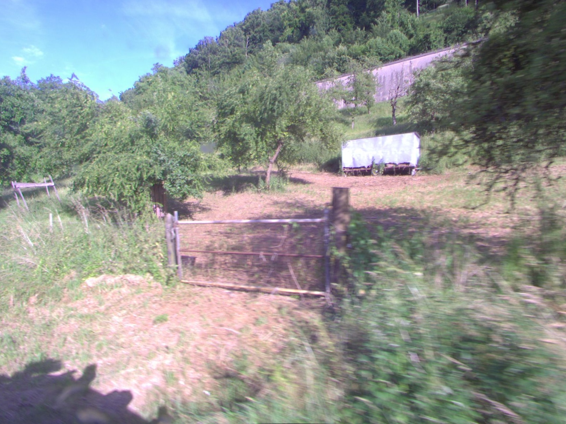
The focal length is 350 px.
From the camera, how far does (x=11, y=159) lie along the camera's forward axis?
2326 centimetres

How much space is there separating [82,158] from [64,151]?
0.64 metres

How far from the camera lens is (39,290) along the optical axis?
259 inches

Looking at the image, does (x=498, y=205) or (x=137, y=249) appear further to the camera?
(x=498, y=205)

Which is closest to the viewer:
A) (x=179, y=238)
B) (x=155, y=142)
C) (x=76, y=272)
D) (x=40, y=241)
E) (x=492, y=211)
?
(x=179, y=238)

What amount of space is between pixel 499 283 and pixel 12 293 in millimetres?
7769

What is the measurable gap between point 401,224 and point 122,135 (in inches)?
373

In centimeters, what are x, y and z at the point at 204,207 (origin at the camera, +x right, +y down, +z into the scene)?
(-392, -19, 1759)

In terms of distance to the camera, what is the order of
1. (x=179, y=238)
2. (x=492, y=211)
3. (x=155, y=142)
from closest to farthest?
1. (x=179, y=238)
2. (x=492, y=211)
3. (x=155, y=142)

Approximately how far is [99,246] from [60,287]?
1.32 meters

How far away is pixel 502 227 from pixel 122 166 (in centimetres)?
1143

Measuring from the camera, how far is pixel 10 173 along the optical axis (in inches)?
894

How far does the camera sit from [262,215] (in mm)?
14908

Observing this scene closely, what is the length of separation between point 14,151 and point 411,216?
24.2 metres

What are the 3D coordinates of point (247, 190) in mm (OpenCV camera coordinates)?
(-2081, -1196, 20582)

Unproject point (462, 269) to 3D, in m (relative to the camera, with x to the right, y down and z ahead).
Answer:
(2.24, 0.69, 4.27)

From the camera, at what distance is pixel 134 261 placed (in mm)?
6672

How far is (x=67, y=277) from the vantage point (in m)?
6.90

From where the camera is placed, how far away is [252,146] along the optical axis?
1622cm

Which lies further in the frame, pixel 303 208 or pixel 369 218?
pixel 303 208

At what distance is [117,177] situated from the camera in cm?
1118

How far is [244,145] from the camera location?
57.9 ft

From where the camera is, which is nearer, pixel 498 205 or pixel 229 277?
pixel 229 277
